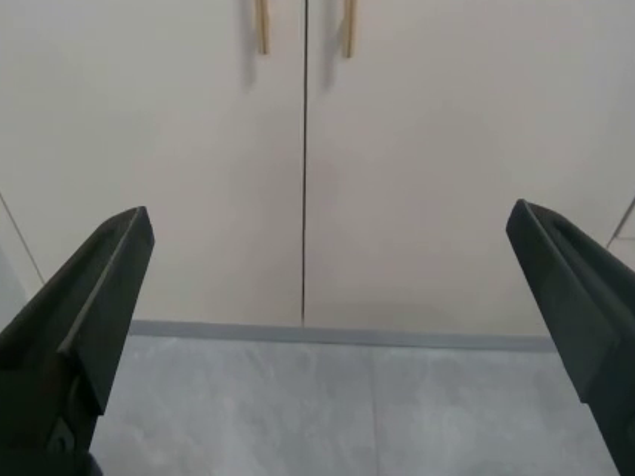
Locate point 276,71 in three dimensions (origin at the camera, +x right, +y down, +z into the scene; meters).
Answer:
(-0.041, -0.162, 0.469)

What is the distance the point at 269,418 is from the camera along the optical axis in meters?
0.74

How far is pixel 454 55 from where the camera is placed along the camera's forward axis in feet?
1.50

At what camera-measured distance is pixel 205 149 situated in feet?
1.73

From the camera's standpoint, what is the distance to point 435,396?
76.9 centimetres

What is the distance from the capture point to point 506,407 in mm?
760

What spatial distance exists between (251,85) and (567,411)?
684mm

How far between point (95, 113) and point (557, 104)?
47.4 cm

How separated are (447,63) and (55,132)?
41.8cm

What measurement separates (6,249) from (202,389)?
0.36m

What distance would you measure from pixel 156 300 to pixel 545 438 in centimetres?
61.6

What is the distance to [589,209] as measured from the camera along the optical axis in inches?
22.57

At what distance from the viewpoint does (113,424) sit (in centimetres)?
71.8

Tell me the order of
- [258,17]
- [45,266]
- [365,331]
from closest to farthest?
[258,17], [45,266], [365,331]

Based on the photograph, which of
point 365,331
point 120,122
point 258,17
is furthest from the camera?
point 365,331

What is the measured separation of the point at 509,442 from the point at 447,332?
0.18 metres

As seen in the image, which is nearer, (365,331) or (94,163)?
(94,163)

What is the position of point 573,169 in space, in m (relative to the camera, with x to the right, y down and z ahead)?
(0.280, -0.075, 0.538)

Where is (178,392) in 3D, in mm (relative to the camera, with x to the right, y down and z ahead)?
(-225, 249, 762)

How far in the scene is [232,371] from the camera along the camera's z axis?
79.2cm

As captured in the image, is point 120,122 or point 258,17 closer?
point 258,17

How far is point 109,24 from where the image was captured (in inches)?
17.30

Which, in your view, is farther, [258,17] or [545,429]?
[545,429]
